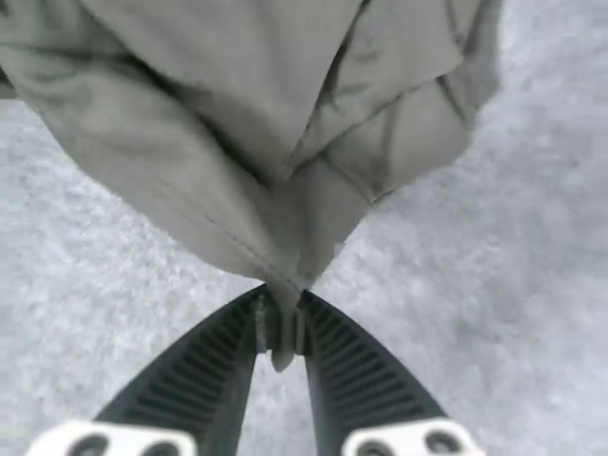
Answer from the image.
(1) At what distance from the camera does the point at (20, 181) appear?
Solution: Close to 17.5 cm.
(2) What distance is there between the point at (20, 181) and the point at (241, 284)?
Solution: Best guess: 9.9 cm.
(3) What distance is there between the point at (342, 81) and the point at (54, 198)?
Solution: My estimate is 12.6 cm.
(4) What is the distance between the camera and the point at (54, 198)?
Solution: It's roughly 17.8 cm from the lens.
